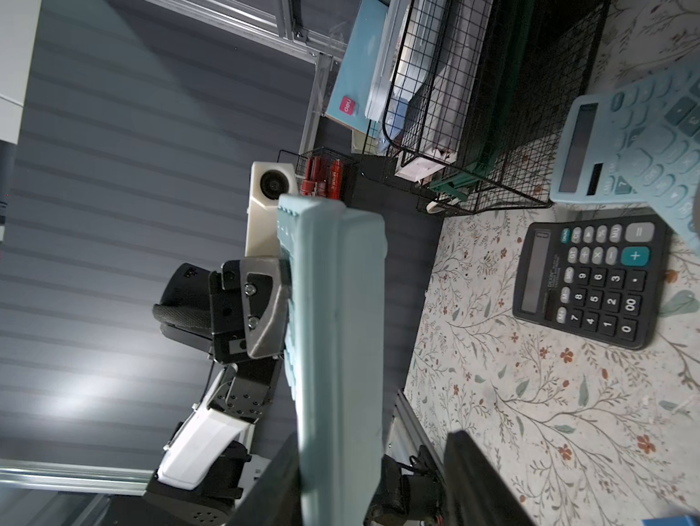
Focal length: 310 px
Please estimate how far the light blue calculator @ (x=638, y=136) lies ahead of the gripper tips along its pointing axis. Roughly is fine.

About 26 centimetres.

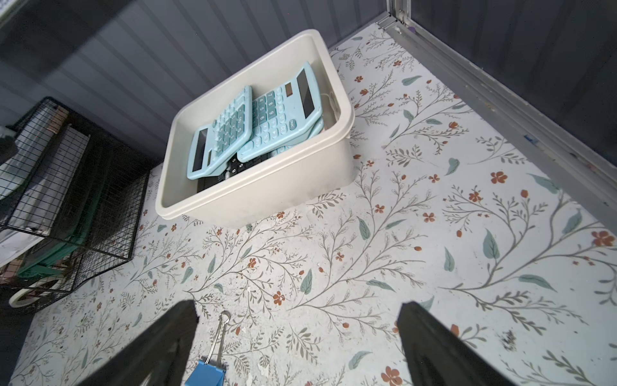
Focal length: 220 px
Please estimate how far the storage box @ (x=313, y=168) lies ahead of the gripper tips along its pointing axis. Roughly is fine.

About 20 centimetres.

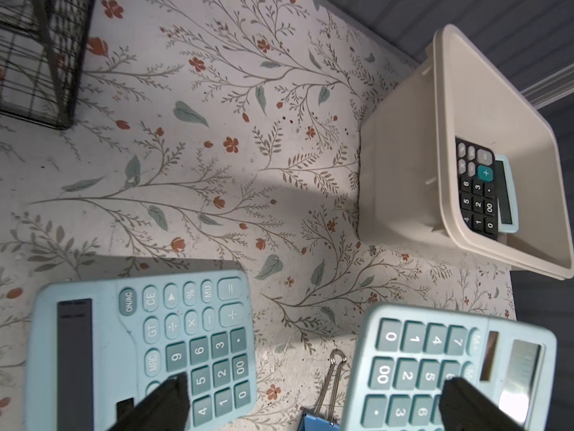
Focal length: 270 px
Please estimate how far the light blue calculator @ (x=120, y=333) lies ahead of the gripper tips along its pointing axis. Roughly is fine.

About 8 centimetres.

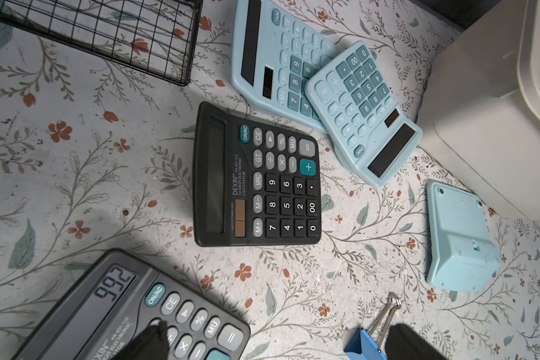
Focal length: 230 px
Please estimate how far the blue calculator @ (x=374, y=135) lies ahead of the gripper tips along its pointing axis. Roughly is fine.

About 23 centimetres.

